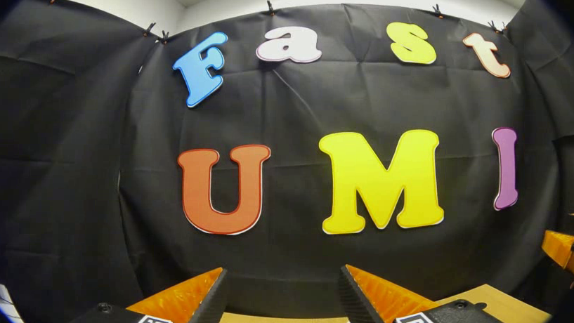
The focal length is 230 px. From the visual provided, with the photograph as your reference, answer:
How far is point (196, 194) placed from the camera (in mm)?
634

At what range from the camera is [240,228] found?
23.36 inches

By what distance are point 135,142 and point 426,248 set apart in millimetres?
977

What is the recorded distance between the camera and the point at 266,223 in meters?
0.583

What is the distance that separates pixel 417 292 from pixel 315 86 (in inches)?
29.59

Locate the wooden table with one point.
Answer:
[506,307]

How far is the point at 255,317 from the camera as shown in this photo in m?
0.524

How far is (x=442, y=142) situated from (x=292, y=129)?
0.432 m

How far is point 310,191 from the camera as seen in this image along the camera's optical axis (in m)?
0.573

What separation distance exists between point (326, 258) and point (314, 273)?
5.9cm

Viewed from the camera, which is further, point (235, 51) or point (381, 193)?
point (235, 51)

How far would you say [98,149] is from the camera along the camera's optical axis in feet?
1.868

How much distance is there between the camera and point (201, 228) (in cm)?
60.9

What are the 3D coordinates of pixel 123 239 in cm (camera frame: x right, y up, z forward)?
(-57.5, -29.5, 58.7)

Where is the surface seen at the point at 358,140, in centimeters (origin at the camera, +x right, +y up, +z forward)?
(18.8, 6.4, 56.9)

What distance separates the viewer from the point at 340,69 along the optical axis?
643 millimetres
